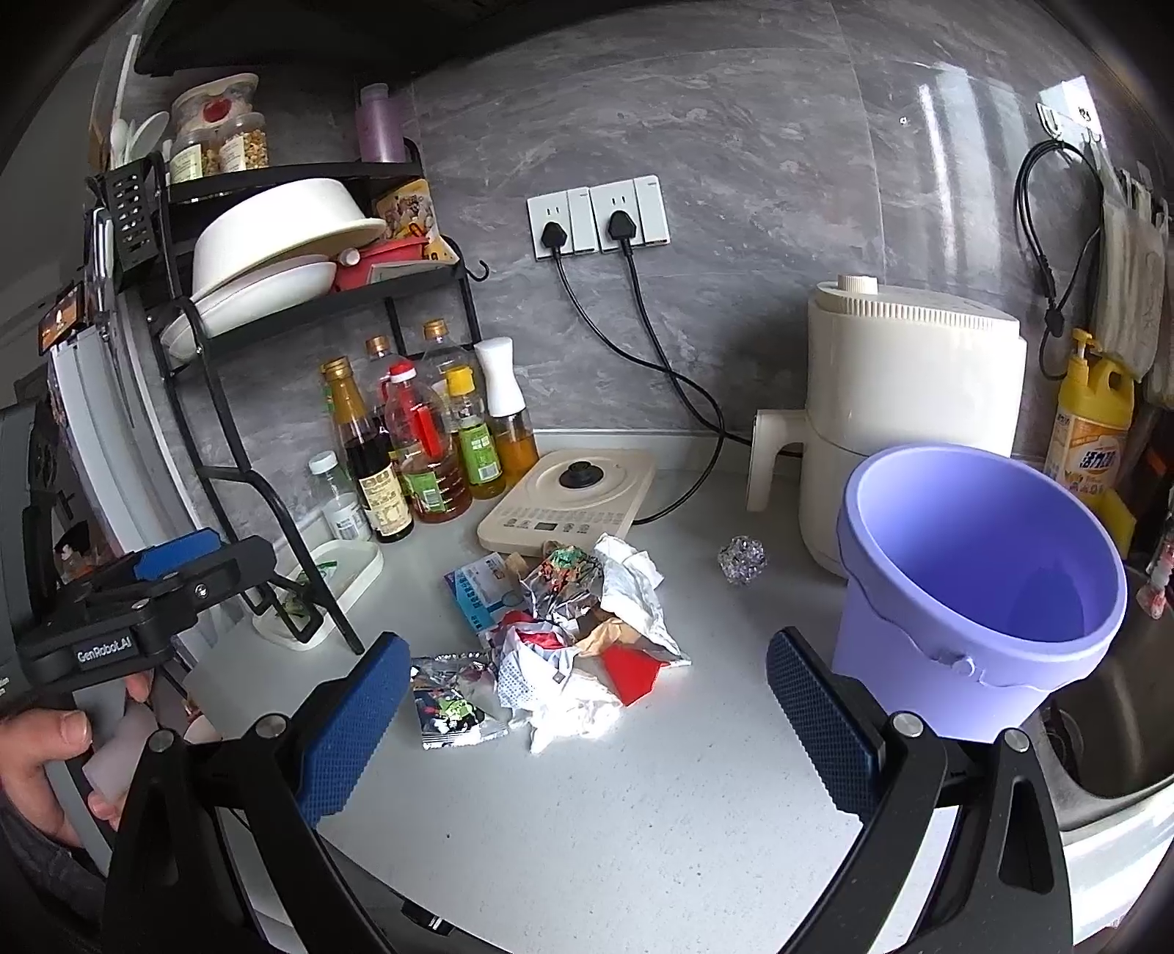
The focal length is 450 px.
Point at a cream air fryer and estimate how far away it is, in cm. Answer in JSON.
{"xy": [903, 412], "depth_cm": 27.0}
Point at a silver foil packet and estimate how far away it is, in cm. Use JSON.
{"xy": [452, 701], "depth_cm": 29.0}
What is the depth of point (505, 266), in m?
0.554
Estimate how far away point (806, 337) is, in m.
0.471
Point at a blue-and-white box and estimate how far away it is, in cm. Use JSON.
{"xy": [478, 588], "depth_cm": 42.7}
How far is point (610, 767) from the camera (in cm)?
27.2
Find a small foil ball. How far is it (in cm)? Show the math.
Location: (743, 560)
Endpoints: (724, 576), (761, 542)
Size in the image = √((761 - 724)² + (576 - 542)²) = 50 px
True size ≈ 4.5 cm
Distance from the camera = focal length × true size / size in the image = 450 × 4.5 / 50 = 40.5 cm
